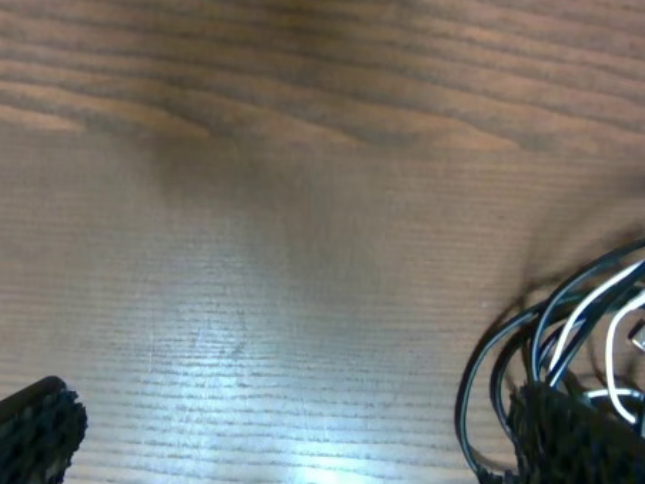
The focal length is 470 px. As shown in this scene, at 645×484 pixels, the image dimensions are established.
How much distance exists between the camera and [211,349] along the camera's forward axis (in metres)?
0.234

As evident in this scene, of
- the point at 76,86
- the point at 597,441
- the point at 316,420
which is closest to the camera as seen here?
the point at 597,441

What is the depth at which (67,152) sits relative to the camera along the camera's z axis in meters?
0.216

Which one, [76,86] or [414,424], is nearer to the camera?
[76,86]

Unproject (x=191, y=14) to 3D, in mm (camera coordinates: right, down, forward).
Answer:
(-63, -109, 220)

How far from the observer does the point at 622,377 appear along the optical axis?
0.270 meters

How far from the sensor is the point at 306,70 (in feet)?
0.754

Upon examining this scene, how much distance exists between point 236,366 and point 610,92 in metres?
0.245

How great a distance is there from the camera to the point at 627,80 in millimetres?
255

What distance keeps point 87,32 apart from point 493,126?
206 mm

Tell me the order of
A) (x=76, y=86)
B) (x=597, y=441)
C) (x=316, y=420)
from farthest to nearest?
(x=316, y=420) → (x=76, y=86) → (x=597, y=441)

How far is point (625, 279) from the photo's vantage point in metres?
0.214

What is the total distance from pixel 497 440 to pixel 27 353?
0.253 meters

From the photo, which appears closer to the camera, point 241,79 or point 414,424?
point 241,79

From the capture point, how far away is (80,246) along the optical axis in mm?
220

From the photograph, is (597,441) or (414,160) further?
(414,160)

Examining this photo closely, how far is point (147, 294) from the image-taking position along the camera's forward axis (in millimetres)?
227

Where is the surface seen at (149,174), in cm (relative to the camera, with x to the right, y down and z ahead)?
(-8.5, -3.3, 22.2)

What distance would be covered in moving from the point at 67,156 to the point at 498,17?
22.7 centimetres

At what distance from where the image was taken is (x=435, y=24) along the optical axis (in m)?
0.238

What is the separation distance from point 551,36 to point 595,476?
23.7cm

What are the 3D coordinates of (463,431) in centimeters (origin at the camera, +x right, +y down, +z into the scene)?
(7.5, 10.2, 25.2)

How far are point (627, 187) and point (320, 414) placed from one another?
0.207 meters
